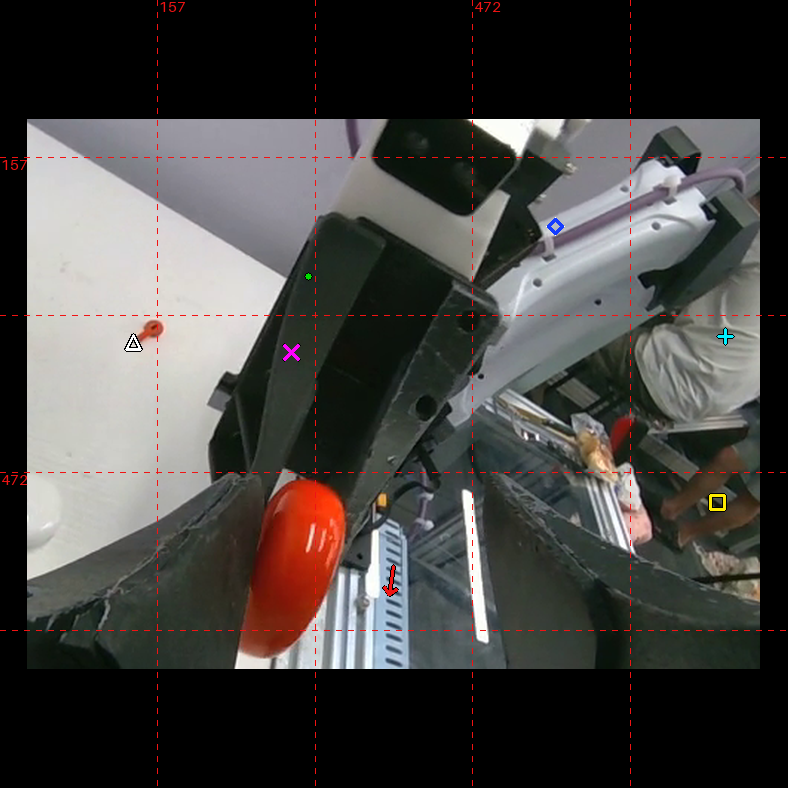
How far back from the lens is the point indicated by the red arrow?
53.0 cm
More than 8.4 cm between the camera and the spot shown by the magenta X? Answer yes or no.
yes
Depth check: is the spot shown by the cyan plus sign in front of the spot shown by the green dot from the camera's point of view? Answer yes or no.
no
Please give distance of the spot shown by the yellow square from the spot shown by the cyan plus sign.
163.5 cm
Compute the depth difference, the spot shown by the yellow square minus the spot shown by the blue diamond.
256.9 cm
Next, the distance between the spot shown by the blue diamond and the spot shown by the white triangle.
36.6 cm
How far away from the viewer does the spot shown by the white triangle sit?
51.1 cm
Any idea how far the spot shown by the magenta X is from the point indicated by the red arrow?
39.8 cm
